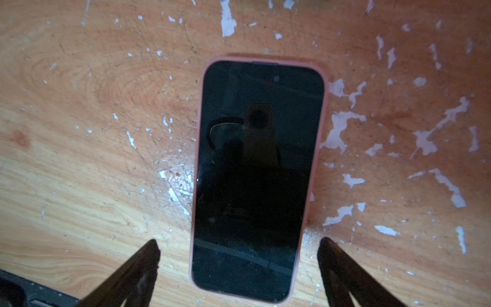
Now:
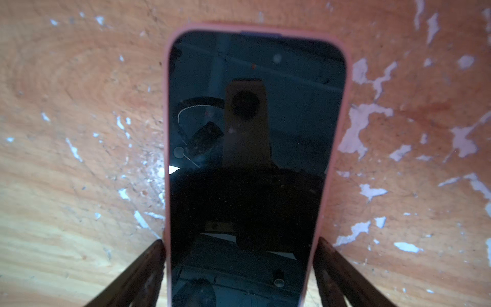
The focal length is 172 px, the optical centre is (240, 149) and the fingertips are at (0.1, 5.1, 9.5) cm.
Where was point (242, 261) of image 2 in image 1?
[248, 231]
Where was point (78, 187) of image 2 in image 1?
[131, 167]
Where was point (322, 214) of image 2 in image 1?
[310, 200]
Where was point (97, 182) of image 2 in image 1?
[145, 164]
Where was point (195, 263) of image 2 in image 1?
[213, 237]
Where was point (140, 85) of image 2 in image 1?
[181, 96]
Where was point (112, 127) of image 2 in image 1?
[159, 124]
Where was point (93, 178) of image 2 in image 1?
[142, 161]
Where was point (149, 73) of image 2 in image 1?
[188, 87]
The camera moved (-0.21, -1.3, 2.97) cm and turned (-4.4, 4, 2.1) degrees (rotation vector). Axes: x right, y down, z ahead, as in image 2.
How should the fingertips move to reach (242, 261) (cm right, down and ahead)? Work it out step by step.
Same point in image 1: (248, 231)
Lens distortion: small
Corrected for the turn = (248, 231) rotated by (4.4, -4, -2.1) degrees = (239, 215)
Shift in y = 215 - 261 = -46 px
Pixels from centre = 215 - 149 = 66 px
Depth = (focal length × move down - pixels from centre × move ahead) / shift = (172 × (-1.3) - 66 × 2.97) / (-46) = (-223.6 - 196.02) / (-46) = -419.62 / (-46) = 9.1 cm
Right of the camera ≈ 0.1 cm
Down from the camera ≈ 5.5 cm
From the fingertips = (right, down, depth) - fingertips = (0.1, 5.5, 9.1) - (0.1, 5.1, 9.5) = (0.0, 0.4, -0.4) cm
Between the fingers? yes
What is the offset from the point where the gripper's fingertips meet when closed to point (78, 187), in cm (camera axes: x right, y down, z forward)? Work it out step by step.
Same point in image 1: (131, 167)
Lens distortion: small
Corrected for the turn = (131, 167) rotated by (4.4, -4, -2.1) degrees = (115, 159)
Shift in x = 115 - 78 = 37 px
Pixels from centre = 115 - 240 = -125 px
Depth = (focal length × move right - pixels from centre × move ahead) / shift = (172 × (-0.21) - (-125) × 2.97) / 37 = (-36.12 - (-371.25)) / 37 = 335.13 / 37 = 9.1 cm
Right of the camera = (x - centre x) × depth / focal length = (78 - 240) × 9.1 / 172 = -8.6 cm
Down from the camera = (y - centre y) × depth / focal length = (187 - 149) × 9.1 / 172 = 2.0 cm
From the fingertips = (right, down, depth) - fingertips = (-8.6, 2.0, 9.1) - (0.1, 5.1, 9.5) = (-8.7, -3.1, -0.4) cm
Between the fingers? no
